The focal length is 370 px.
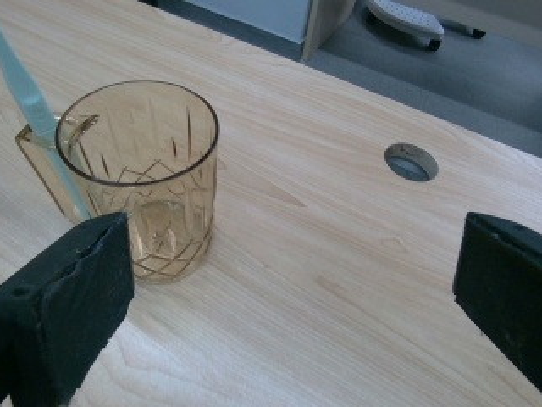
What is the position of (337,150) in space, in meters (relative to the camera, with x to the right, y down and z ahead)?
(0.061, -0.049, 0.340)

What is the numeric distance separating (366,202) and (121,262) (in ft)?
0.807

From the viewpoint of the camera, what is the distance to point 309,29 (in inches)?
60.67

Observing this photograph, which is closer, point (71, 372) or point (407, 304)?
point (71, 372)

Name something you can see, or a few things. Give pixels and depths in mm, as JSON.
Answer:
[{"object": "pale blue toothbrush", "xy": [31, 102], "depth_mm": 178}]

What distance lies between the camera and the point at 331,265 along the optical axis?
10.22 inches

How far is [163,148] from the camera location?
229mm

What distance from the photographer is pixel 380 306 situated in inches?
9.65

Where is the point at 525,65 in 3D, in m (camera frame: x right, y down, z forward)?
(1.283, -0.696, 1.871)

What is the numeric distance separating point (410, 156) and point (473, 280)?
281 millimetres

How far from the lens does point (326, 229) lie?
27.9 centimetres

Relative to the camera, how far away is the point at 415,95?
1569mm

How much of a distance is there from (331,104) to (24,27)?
356mm

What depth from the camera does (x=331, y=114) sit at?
373 mm

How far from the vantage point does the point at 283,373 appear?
0.691ft

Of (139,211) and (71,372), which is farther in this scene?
(139,211)

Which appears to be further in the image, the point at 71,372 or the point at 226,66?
the point at 226,66

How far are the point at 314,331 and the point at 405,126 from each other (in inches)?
9.53
